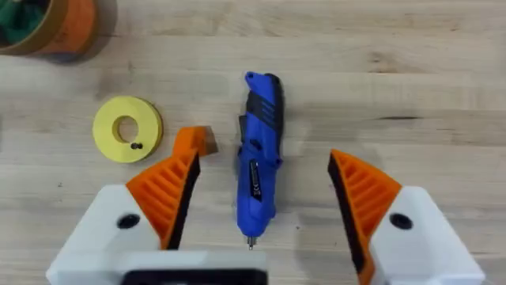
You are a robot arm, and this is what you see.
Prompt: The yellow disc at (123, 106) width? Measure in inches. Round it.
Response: My estimate is 4 inches.

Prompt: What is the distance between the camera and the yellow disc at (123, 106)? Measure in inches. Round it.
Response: About 15 inches from the camera.

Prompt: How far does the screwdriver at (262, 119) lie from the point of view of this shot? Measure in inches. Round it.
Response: That's 14 inches.

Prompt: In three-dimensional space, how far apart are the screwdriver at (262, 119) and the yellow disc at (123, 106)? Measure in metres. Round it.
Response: approx 0.19 metres

